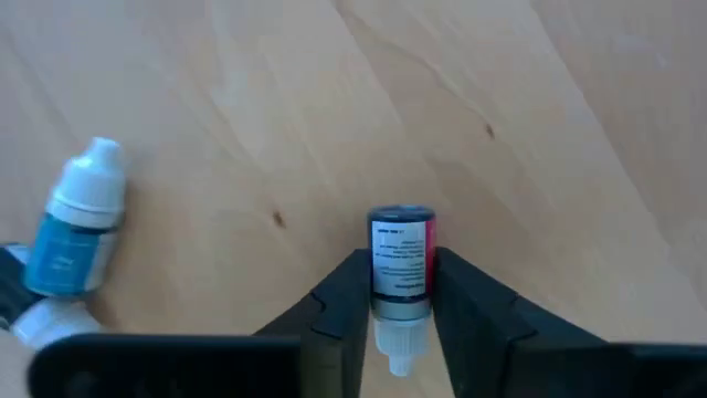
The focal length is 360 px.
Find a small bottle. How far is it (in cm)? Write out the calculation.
Position in the image: (74, 241)
Opposite edges: (57, 295), (107, 140)
Size in pixels = sqrt((107 - 57)^2 + (295 - 140)^2) = 163 px
Actual size: about 4.9 cm
Distance from the camera = focal length * actual size / size in pixels = 360 * 4.9 / 163 = 10.8 cm
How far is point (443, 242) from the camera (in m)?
0.114
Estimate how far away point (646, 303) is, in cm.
11.1
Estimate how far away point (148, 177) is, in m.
0.119
